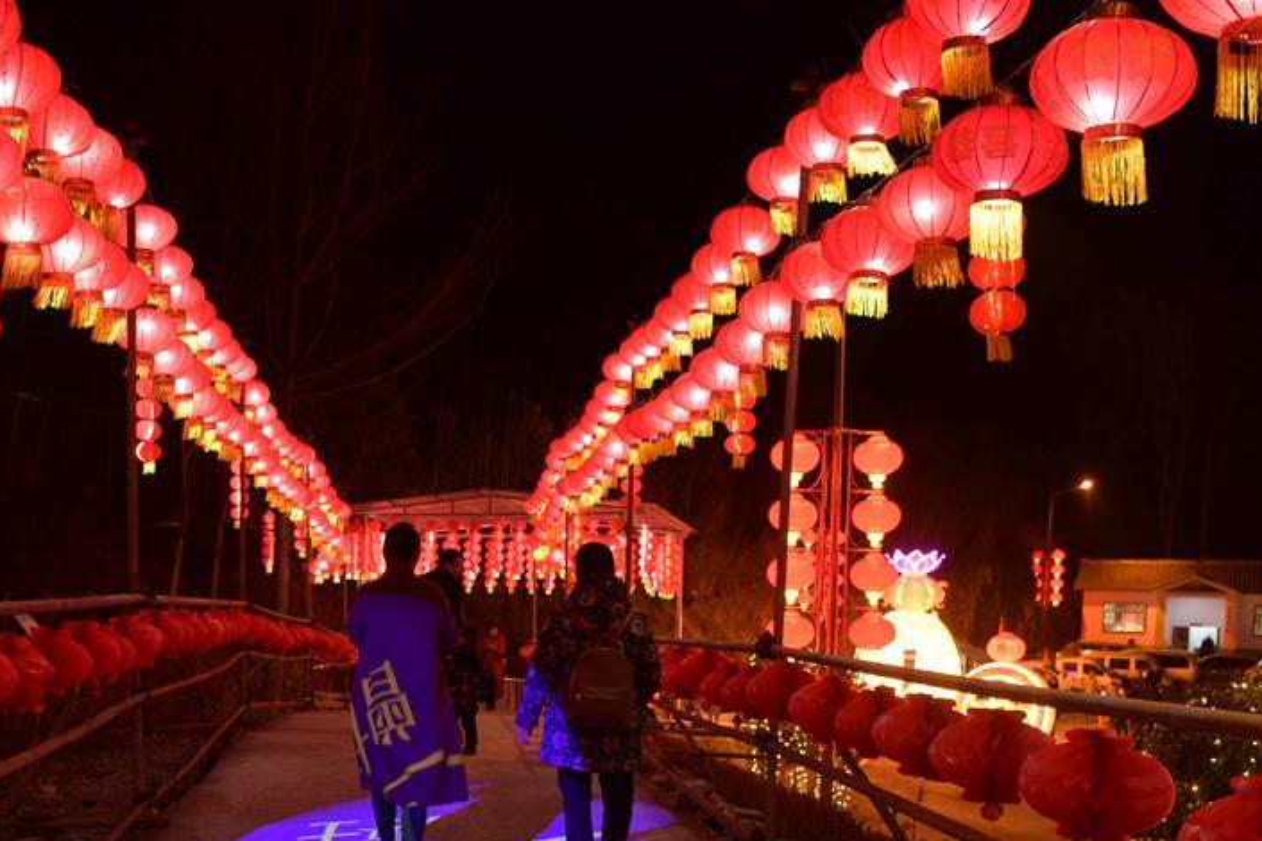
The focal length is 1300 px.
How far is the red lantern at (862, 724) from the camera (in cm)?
520.7
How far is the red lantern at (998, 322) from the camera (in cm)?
621.9
